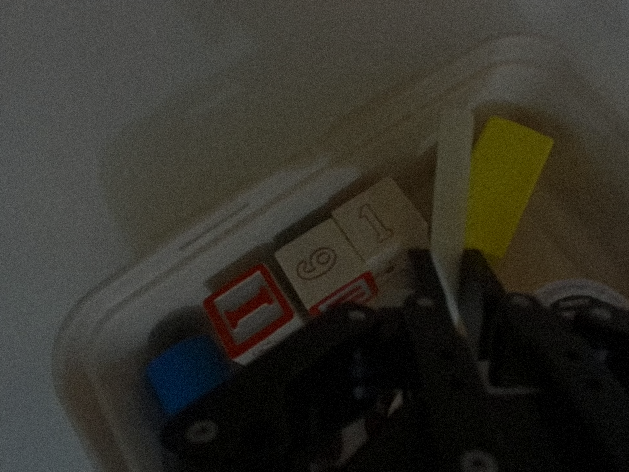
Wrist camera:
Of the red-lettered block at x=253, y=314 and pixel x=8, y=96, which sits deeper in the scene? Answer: Pixel x=8, y=96
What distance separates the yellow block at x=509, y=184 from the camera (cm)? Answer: 18.5 cm
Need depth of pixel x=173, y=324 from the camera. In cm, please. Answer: 20.2 cm
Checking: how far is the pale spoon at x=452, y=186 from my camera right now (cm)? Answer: 15.8 cm
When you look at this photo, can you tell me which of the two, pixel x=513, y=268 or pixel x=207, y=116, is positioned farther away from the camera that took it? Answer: Pixel x=207, y=116
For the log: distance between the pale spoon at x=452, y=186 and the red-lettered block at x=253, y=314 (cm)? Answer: 9.1 cm
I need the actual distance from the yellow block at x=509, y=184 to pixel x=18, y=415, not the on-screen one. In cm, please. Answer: 24.2 cm
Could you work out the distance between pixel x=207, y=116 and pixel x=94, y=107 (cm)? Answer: 6.4 cm
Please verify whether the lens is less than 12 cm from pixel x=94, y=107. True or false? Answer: False
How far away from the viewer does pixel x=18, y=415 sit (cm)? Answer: 23.5 cm
